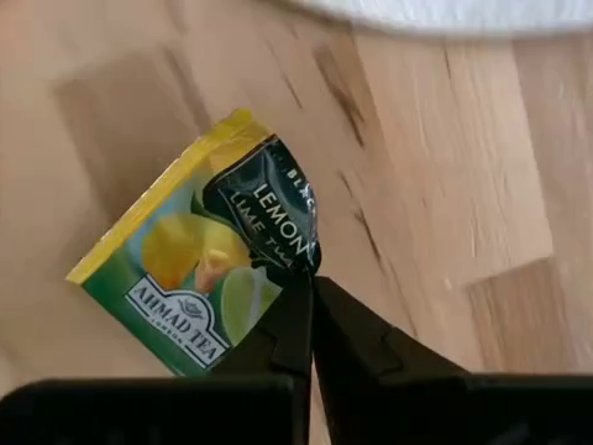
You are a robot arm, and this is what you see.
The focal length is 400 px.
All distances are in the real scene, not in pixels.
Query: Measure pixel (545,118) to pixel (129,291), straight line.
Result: Best guess: 13.2 centimetres.
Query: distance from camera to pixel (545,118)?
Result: It's 12.4 centimetres away.
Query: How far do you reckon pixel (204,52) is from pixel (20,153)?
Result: Estimated: 6.0 centimetres.
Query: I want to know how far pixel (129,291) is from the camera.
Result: Roughly 10.8 centimetres from the viewpoint.
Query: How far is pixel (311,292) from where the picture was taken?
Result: Pixel (311,292) sits about 9.2 centimetres away.
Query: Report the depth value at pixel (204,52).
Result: 11.0 centimetres or so.
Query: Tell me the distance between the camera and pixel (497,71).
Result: 11.9 centimetres or so.
